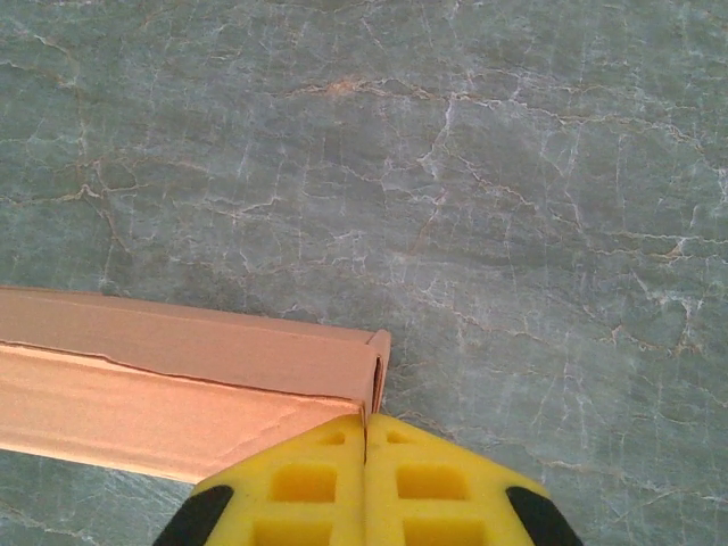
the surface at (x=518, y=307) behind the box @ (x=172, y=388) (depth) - 11 cm.
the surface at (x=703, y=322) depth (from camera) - 22 cm.
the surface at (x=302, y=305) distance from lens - 23 cm.
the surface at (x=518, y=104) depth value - 24 cm.
